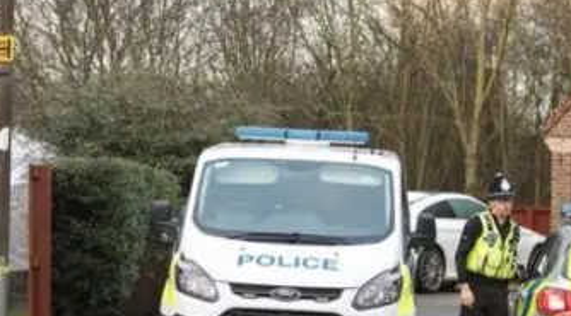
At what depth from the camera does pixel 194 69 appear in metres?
34.0

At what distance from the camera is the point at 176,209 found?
17.1 meters

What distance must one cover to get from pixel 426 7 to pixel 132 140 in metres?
15.5

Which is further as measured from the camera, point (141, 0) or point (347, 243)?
point (141, 0)

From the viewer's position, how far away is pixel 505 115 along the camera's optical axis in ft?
134

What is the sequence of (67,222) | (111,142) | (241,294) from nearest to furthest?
(241,294) → (67,222) → (111,142)

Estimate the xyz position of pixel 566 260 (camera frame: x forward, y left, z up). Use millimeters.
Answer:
(10757, -2112, -773)

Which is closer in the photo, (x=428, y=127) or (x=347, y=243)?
(x=347, y=243)

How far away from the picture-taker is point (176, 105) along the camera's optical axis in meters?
21.2

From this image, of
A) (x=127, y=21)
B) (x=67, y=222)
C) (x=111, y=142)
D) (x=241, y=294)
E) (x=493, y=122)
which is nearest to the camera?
(x=241, y=294)

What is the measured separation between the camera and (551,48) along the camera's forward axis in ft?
128

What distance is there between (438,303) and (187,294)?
9620mm

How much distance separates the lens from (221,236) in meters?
11.5

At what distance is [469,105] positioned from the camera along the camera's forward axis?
3769 cm

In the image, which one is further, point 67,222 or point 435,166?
point 435,166

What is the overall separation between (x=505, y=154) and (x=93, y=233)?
94.0 feet

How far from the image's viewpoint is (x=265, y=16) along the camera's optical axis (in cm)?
3718

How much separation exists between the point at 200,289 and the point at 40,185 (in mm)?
2215

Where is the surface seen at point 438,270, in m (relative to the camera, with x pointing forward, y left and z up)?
(21.81, -2.34, -1.73)

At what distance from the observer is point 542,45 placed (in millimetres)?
39273

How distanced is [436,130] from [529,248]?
58.6 feet

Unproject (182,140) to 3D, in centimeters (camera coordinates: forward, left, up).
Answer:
(2096, 153, 25)

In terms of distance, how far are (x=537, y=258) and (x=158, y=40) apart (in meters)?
23.2
